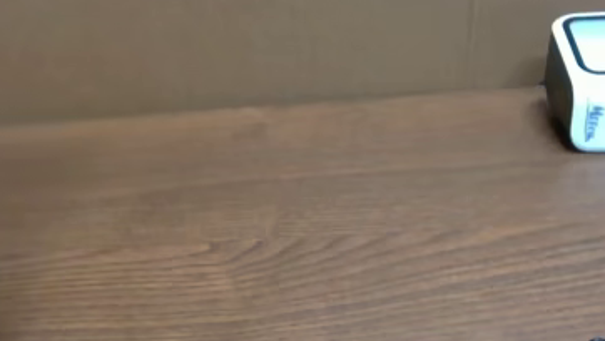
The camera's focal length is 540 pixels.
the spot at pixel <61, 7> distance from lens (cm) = 58.9
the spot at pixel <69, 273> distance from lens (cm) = 38.9
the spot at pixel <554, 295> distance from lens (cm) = 33.7
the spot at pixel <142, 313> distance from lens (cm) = 34.7
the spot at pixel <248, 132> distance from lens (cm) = 56.9
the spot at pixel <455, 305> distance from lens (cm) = 33.6
